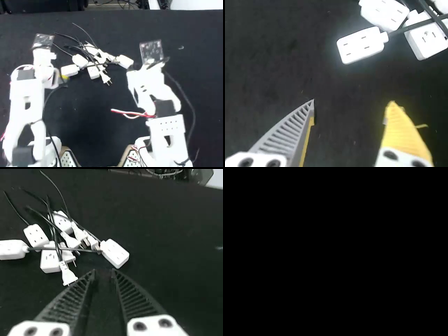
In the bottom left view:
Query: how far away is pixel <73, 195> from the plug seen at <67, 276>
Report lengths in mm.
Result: 167
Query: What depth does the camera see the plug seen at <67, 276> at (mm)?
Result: 213
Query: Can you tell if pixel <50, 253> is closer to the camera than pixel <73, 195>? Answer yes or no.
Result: yes
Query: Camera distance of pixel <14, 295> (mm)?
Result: 221
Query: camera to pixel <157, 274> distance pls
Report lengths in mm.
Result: 245
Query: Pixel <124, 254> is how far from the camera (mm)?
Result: 236
